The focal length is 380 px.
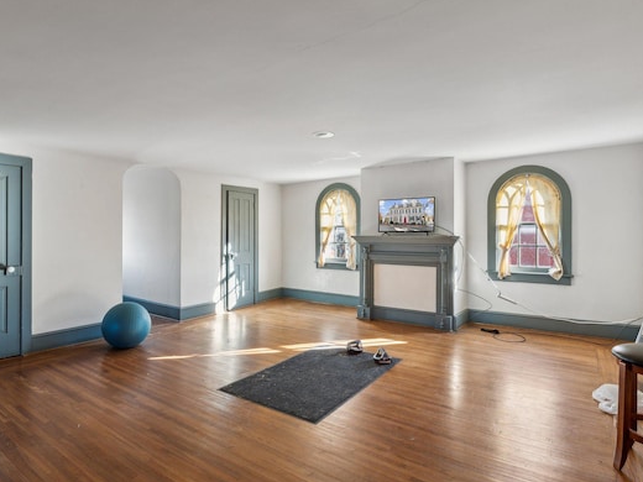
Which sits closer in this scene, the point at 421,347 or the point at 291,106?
the point at 291,106

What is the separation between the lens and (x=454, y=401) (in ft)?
10.5

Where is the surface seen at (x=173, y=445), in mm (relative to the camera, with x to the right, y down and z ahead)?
(-967, 1333, 2423)

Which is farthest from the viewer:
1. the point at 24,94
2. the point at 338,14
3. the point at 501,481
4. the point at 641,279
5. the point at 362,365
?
the point at 641,279

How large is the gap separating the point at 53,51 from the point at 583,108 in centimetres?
406

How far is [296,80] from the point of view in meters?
2.67

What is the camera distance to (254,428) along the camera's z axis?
2682mm

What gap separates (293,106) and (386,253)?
344 cm

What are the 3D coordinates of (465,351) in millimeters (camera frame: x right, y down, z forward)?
(1668, 1289, 4567)

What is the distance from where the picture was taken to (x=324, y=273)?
24.7 feet

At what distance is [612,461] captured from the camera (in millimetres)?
2412

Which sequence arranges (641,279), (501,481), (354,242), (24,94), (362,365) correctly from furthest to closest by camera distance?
(354,242) > (641,279) > (362,365) > (24,94) > (501,481)

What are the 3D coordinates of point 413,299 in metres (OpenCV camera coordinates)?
(1.39, 0.89, 5.90)

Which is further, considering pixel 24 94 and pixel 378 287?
pixel 378 287

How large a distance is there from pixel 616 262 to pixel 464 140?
2.57 meters

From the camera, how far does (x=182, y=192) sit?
600 cm

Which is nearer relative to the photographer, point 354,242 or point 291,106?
point 291,106

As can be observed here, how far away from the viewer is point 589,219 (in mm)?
5188

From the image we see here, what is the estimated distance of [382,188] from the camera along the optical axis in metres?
6.15

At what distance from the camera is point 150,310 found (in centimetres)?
646

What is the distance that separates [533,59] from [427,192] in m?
3.36

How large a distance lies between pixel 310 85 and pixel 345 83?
252 mm

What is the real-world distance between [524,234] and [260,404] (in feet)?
14.7
